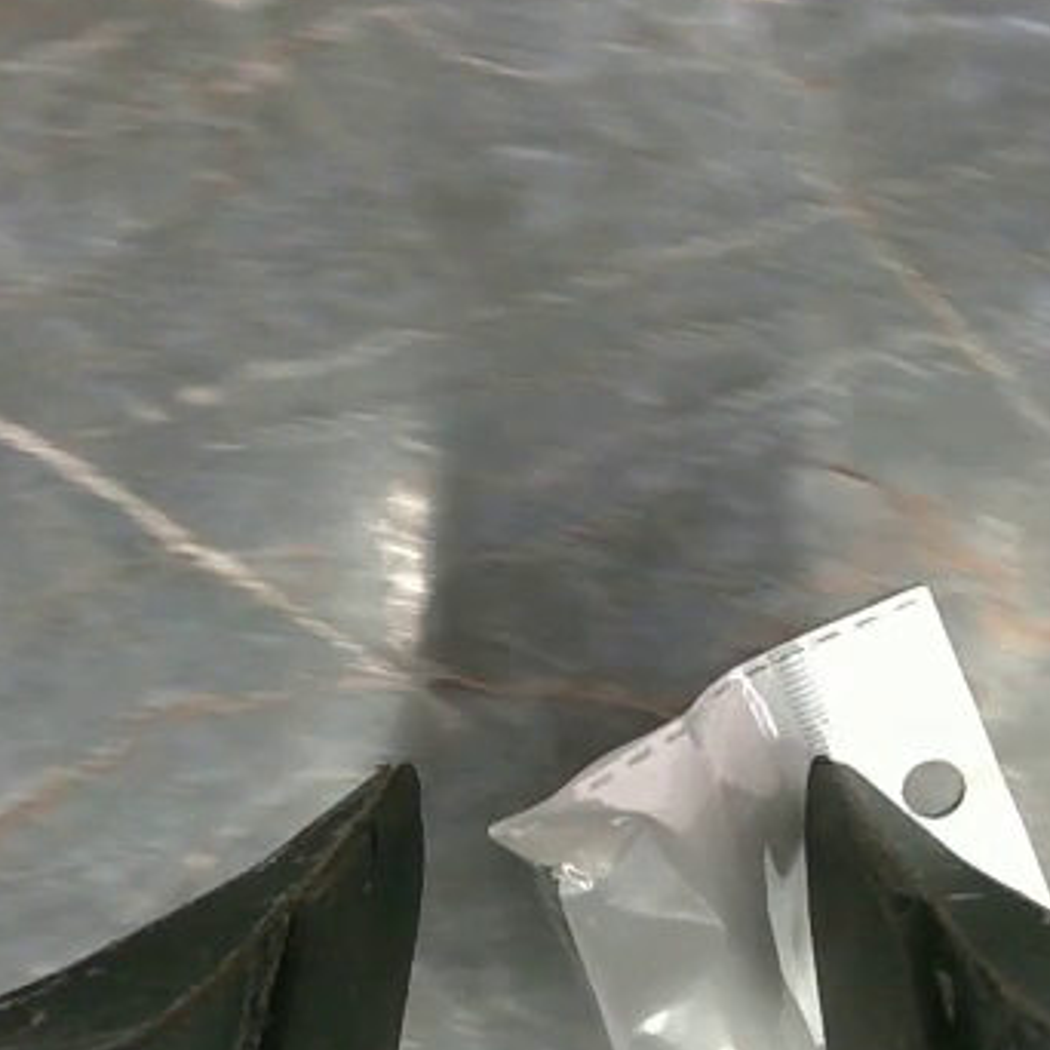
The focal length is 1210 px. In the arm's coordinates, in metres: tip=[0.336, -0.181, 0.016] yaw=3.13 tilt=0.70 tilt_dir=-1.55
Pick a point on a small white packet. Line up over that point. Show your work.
Small white packet: at (673, 842)
Where the gripper would land: (608, 798)
Offset right in the image: about 0.008 m
Offset up in the image: about -0.006 m
Image right, in the arm's axes = (cos(yaw), sin(yaw)) = (cos(3.13), sin(3.13)) = (-1.000, 0.012)
Image up, in the arm's axes = (-sin(yaw), cos(yaw)) = (-0.012, -1.000)
Move = offset right * image right + offset up * image up = 0.008 * (-1.000, 0.012) + (-0.006) * (-0.012, -1.000) = (-0.008, 0.006) m
Target = tip + move = (0.336, -0.181) + (-0.008, 0.006) = (0.328, -0.175) m
Distance to move = sqrt((-0.008)^2 + 0.006^2) = 0.010 m
Lined up to begin with (within 0.02 m)? 0.010 < 0.02, so yes
